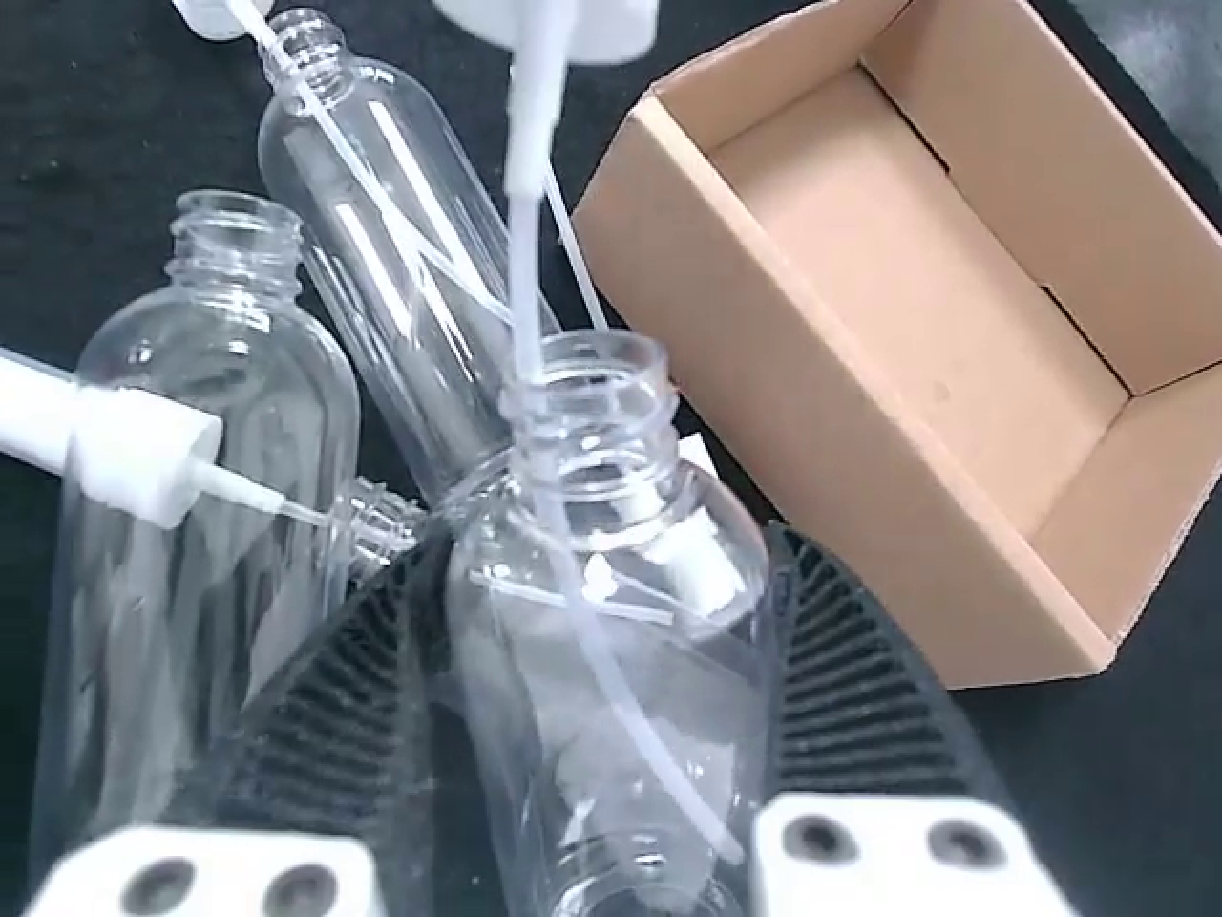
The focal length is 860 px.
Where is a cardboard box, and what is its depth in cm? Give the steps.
Location: (802, 365)
Edge pixels: (733, 40), (1167, 566)
Span in pixels = √((1167 − 733)² + (566 − 40)²) = 682 px
True span ≈ 15.7 cm
Depth = focal length × true span ÷ span in pixels = 860 × 15.7 ÷ 682 = 19.8 cm
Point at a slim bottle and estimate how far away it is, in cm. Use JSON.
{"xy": [392, 230], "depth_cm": 17.9}
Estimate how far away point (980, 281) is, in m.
0.28
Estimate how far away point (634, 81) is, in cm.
26.0
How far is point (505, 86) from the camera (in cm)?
24.1
